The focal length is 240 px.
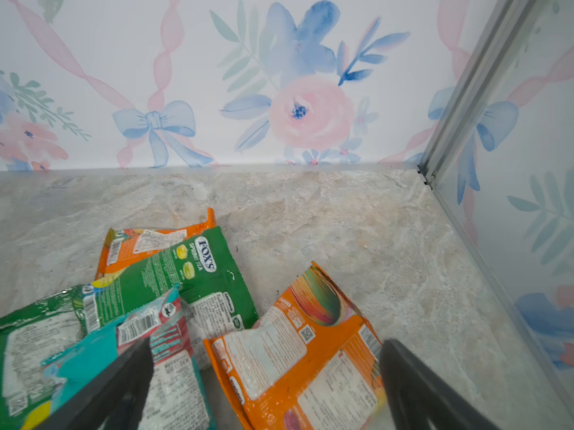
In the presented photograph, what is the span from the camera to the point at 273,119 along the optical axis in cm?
42.2

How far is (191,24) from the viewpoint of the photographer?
0.32m

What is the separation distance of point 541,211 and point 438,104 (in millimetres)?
205

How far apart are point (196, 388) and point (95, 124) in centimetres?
44.4

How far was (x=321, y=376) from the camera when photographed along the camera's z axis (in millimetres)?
215

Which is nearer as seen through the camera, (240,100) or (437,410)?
(437,410)

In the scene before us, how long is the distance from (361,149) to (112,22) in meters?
0.43

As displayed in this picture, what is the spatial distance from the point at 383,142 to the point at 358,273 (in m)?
0.26

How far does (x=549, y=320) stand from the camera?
310 millimetres

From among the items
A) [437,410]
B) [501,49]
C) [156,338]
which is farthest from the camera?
[501,49]

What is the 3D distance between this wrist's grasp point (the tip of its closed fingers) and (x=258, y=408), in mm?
144

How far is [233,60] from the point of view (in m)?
0.35

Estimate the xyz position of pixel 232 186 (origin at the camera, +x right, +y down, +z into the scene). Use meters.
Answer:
(-0.097, -0.046, 0.413)

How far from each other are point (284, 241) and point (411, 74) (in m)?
0.31

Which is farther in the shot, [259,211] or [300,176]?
[300,176]

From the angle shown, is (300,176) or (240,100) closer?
(240,100)

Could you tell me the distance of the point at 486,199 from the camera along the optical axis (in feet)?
1.29

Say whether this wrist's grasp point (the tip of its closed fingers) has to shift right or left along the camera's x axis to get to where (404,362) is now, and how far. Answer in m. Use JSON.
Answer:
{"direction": "right", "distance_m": 0.047}

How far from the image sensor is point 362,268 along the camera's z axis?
0.32m

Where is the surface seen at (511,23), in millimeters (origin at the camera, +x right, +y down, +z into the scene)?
(275, -222, 325)

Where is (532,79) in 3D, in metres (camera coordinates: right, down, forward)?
(0.302, -0.158, 0.328)

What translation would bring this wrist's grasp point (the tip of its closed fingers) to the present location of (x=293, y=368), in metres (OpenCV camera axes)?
(0.014, 0.075, 0.117)

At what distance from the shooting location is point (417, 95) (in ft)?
1.34

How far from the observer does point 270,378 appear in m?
0.20

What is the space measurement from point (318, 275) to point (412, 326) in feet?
0.38

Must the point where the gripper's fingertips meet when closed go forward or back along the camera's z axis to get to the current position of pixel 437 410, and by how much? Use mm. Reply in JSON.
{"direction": "back", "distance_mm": 27}

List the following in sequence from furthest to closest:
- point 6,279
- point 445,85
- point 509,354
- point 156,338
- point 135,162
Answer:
point 135,162
point 445,85
point 6,279
point 509,354
point 156,338
